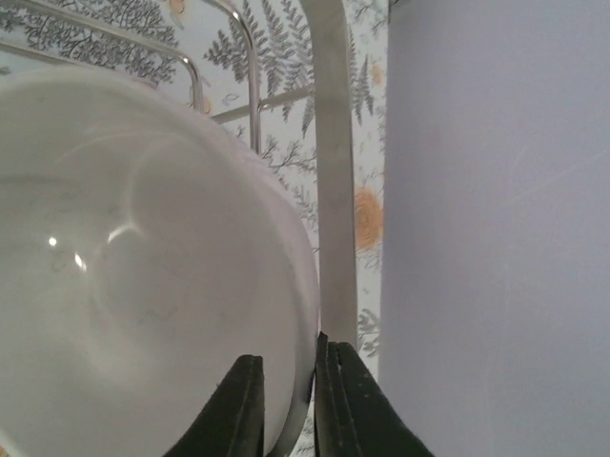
Q1. Okay, pixel [15, 37] versus pixel [553, 84]: which one's closer to the camera?
A1. pixel [15, 37]

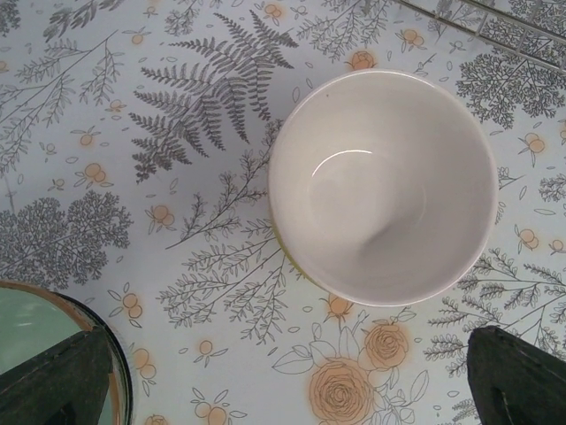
Q2. Okay, pixel [161, 243] versus pixel [412, 294]: which one's closer to the camera?
A2. pixel [412, 294]

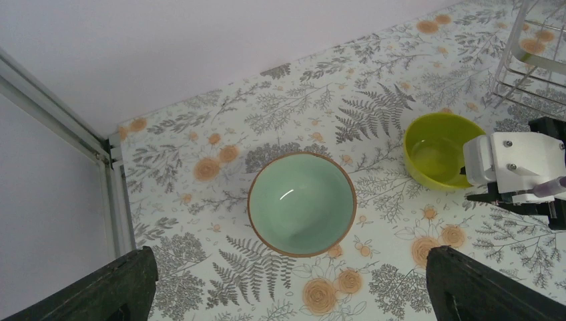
Q3. Okay, pixel [412, 259] versus pixel [18, 249]: which one's closer to the camera?
A3. pixel [18, 249]

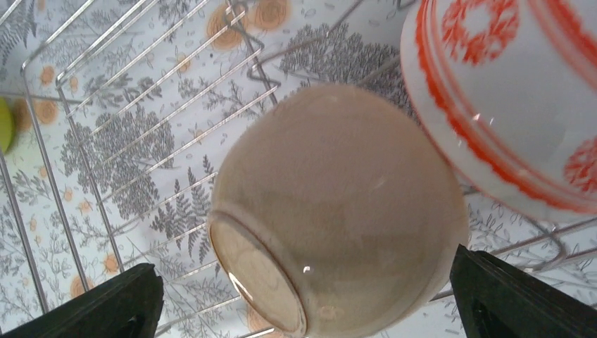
Q4. Okay, pixel [31, 296] versus pixel [415, 274]: which one's closer to the camera?
A4. pixel [415, 274]

